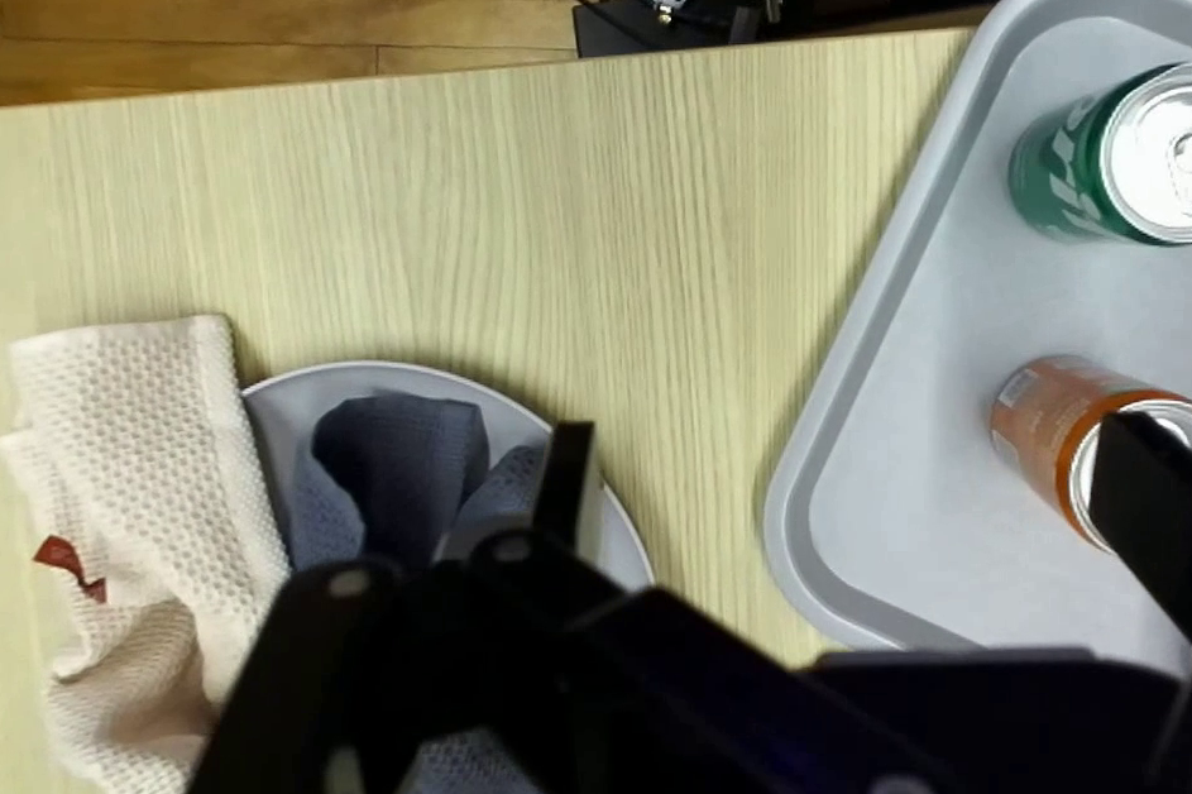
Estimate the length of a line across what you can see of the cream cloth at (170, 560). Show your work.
Real size ≈ 10.4 cm
Endpoints: (56, 582), (279, 540)
Size in the image = √((279 − 56)² + (582 − 540)²) = 227 px
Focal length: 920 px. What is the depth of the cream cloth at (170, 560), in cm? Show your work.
Distance from the camera = focal length × real size ÷ size in the image = 920 × 10.4 ÷ 227 = 42.1 cm
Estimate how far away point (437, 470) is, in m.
0.41
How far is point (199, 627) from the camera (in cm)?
41.2
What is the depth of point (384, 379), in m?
0.42
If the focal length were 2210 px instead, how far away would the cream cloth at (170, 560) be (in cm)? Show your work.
Distance from the camera = focal length × real size ÷ size in the image = 2210 × 10.4 ÷ 227 = 101.3 cm
